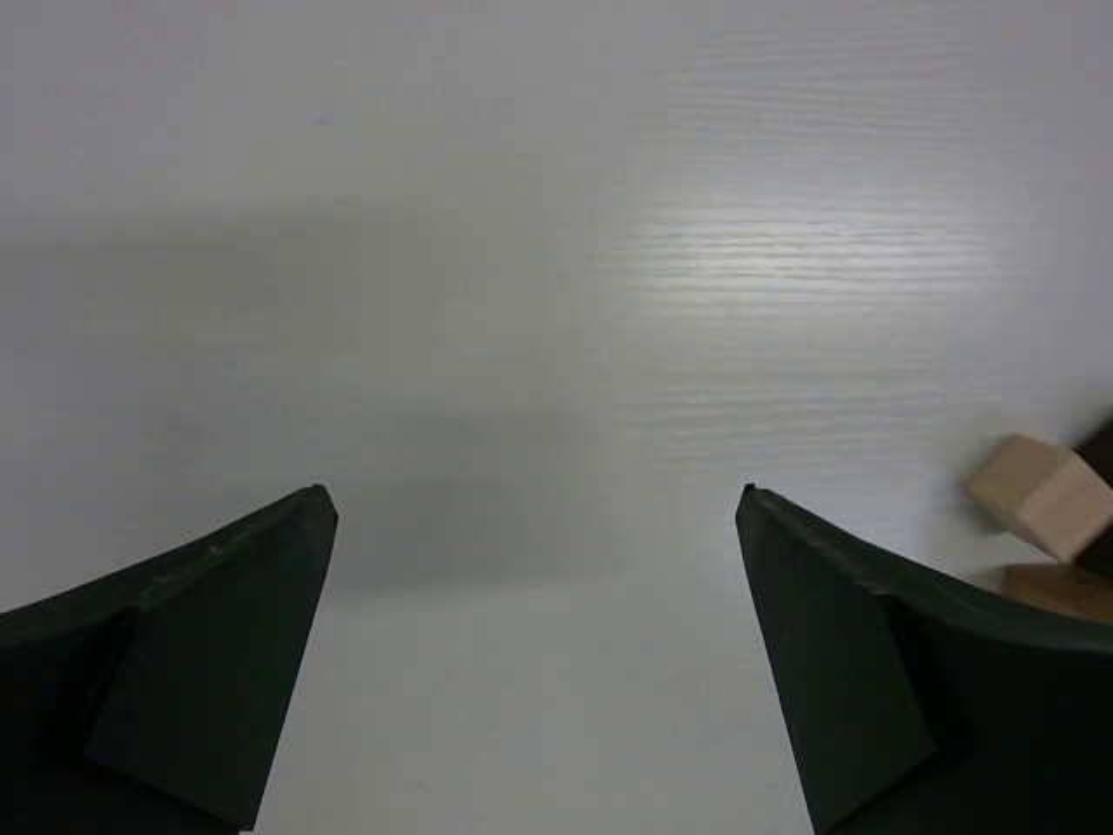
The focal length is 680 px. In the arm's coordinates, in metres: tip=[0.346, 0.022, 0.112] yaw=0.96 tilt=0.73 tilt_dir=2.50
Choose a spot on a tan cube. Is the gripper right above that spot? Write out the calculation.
Tan cube: at (1040, 491)
Spot straight below the gripper: (536, 430)
Error right in the image ≈ 0.175 m
Error up in the image ≈ -0.020 m
Image right, in the arm's axes = (cos(yaw), sin(yaw)) = (cos(0.96), sin(0.96)) = (0.574, 0.819)
Image up, in the arm's axes = (-sin(yaw), cos(yaw)) = (-0.819, 0.574)
Move = error right · image right + error up · image up = 0.175 · (0.574, 0.819) + (-0.020) · (-0.819, 0.574) = (0.117, 0.132) m
Target = tip + move = (0.346, 0.022) + (0.117, 0.132) = (0.463, 0.154) m
Length of the move = √(0.117² + 0.132²) = 0.176 m
Lined up (within 0.02 m)? 0.176 ≥ 0.02, so no
